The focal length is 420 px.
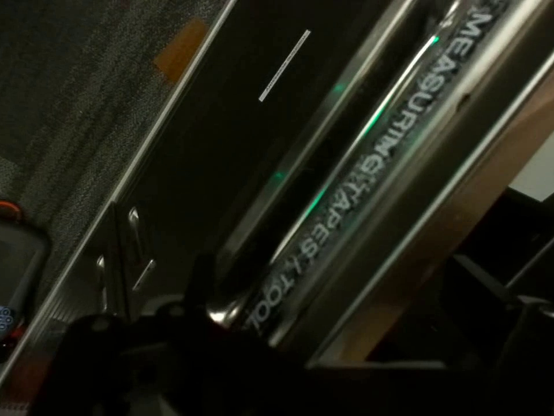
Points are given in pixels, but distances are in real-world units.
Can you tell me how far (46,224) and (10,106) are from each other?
0.274m

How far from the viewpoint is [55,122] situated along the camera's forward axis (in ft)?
2.791

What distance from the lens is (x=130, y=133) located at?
0.921 meters

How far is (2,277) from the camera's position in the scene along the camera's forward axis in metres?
0.885

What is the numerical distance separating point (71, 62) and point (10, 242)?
40.0 cm

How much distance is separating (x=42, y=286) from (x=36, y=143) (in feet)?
1.170

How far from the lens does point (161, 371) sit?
0.327 ft

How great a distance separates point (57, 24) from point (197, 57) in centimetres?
29.0

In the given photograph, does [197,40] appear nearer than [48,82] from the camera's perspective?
No

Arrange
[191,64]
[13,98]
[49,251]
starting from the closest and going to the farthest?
[191,64] < [13,98] < [49,251]

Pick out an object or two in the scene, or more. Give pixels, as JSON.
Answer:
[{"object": "printed label", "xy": [383, 151]}]

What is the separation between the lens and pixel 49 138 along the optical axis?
0.861 meters

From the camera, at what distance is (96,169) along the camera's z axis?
926mm

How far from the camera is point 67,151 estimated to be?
0.885 metres

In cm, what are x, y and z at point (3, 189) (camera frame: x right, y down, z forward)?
(-58.1, -3.9, 86.9)

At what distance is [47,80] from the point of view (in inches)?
31.87

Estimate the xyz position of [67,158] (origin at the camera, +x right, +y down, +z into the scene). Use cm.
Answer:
(-45.3, -10.8, 89.3)

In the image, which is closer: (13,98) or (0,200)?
(13,98)
